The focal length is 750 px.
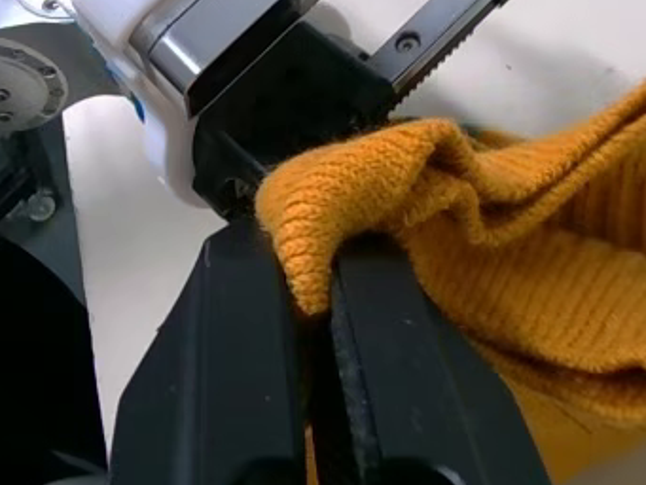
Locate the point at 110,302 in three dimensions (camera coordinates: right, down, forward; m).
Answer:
(-0.076, 0.022, 0.263)

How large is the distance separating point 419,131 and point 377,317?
26 millimetres

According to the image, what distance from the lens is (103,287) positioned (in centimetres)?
27.1

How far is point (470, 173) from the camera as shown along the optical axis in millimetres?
93

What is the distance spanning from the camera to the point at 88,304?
0.27 meters

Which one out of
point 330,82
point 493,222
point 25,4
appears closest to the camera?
point 493,222

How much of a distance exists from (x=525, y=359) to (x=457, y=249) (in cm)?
1.9

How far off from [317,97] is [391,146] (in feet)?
0.20

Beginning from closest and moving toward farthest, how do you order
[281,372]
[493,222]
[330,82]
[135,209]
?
[281,372]
[493,222]
[330,82]
[135,209]

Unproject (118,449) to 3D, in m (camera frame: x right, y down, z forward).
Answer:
(-0.017, 0.017, 0.061)

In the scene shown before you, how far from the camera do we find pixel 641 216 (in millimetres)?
114

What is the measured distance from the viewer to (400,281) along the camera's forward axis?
7.6 centimetres

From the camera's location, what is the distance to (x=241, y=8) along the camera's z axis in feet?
0.39

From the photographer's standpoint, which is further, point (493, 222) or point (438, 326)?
point (493, 222)

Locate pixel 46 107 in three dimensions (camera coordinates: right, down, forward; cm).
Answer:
(-8.4, -4.1, 21.4)

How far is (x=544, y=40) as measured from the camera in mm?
213

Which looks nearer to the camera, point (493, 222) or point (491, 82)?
point (493, 222)

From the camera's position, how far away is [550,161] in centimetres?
10.0

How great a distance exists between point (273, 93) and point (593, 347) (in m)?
0.07

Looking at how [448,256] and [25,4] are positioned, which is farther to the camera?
[25,4]

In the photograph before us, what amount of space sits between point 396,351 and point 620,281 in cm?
5.3

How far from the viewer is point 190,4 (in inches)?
4.64
